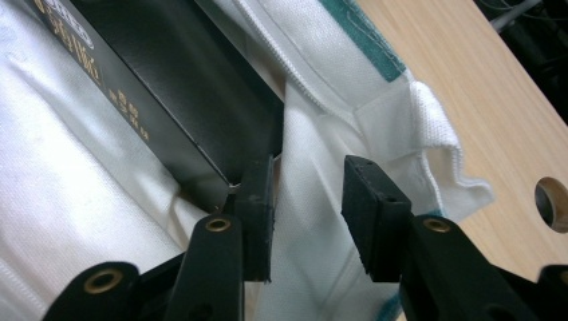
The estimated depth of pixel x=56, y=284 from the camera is 11.9 cm.
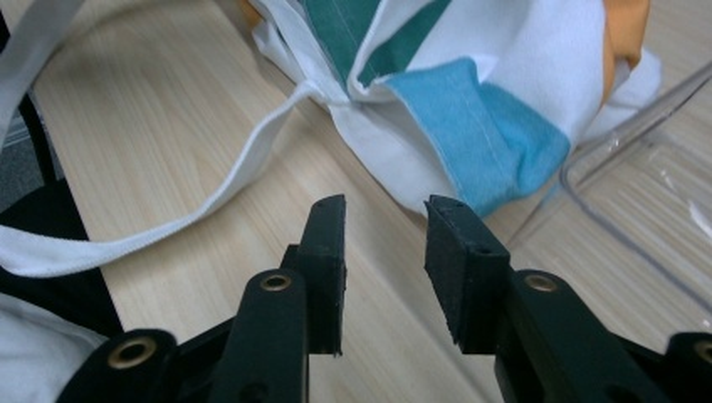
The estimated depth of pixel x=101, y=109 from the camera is 23.6 cm.
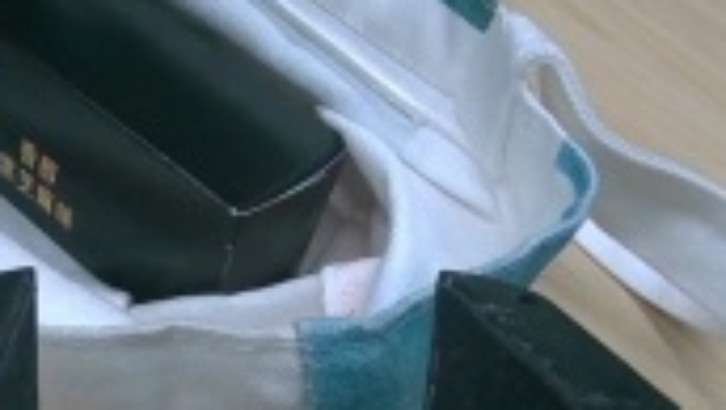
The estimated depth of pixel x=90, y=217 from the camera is 23.8 cm.
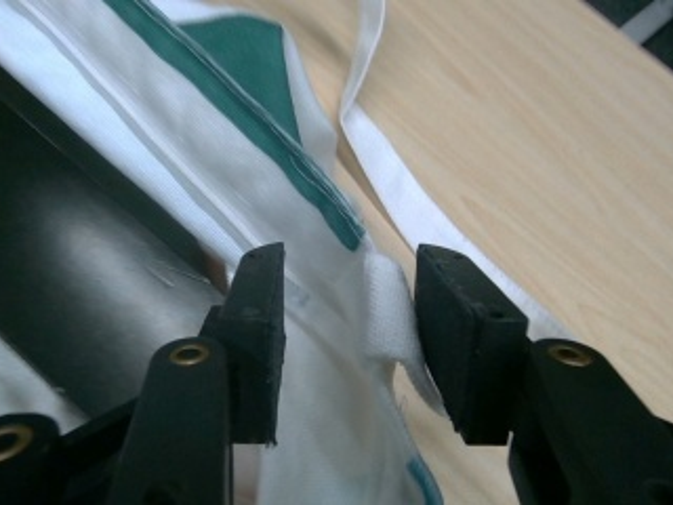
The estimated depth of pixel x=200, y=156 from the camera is 12.6 cm.
